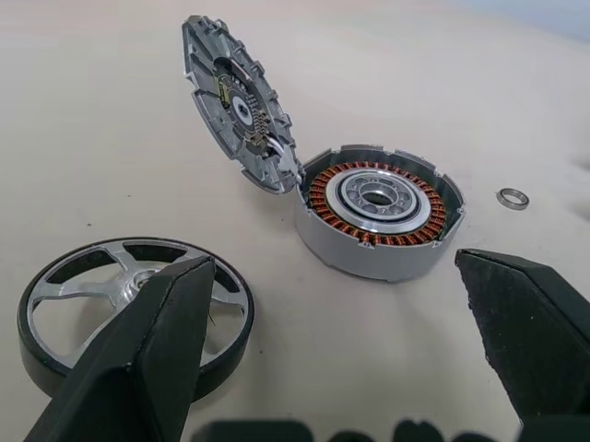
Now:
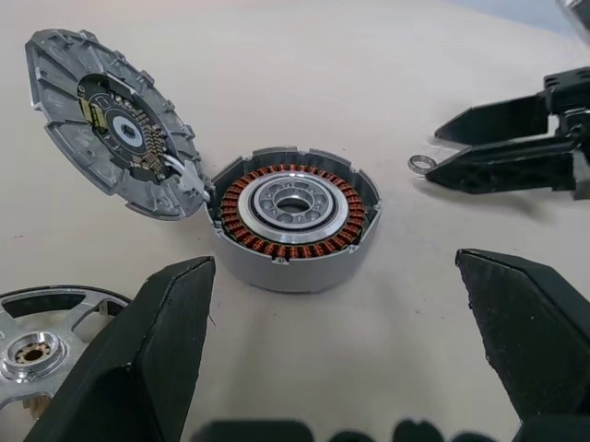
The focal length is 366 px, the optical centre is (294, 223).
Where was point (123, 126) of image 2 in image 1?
[239, 105]
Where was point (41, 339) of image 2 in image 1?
hidden
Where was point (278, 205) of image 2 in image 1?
[364, 197]
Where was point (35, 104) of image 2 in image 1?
[187, 73]
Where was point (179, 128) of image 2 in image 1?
[279, 115]
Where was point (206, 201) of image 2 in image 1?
[299, 183]
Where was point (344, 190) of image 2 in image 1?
[426, 191]
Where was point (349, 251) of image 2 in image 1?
[432, 246]
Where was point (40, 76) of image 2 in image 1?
[191, 51]
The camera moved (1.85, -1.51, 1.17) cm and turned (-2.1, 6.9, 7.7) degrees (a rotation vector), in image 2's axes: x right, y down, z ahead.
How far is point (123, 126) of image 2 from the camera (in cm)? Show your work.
In image 1: (239, 105)
Lens distortion: small
Without the rotation = (239, 105) rotated by (2.1, -6.9, -7.7) degrees = (175, 98)
Shift in x = 175 − 123 = 52 px
Pixels from centre = 175 − 294 = -119 px
Depth = (focal length × move right − pixels from centre × move ahead) ÷ shift = (366 × 1.85 − (-119) × 1.17) ÷ 52 = (677.1 − (-139.23)) ÷ 52 = 816.33 ÷ 52 = 15.7 cm
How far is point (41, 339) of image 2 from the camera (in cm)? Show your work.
In image 1: hidden, so can't triangulate
Depth by eye ≈ 11.9 cm
